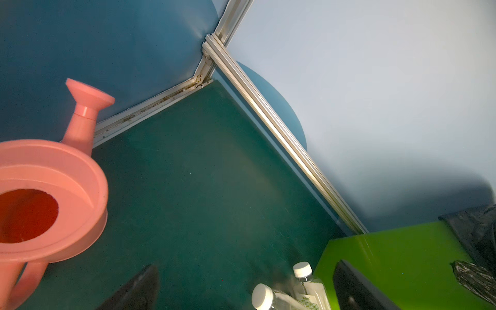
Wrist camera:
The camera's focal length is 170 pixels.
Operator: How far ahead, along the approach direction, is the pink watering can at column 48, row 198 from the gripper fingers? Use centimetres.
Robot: Looks like 6.2 cm.
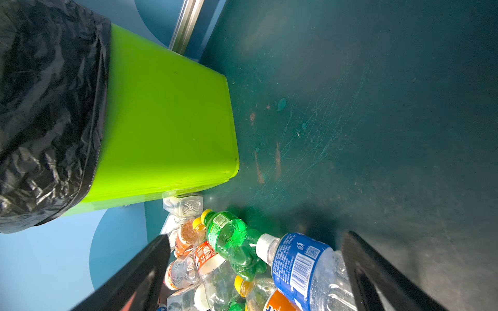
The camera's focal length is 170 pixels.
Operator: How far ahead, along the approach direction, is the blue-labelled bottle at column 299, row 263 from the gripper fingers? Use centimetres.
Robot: Looks like 4.6 cm.
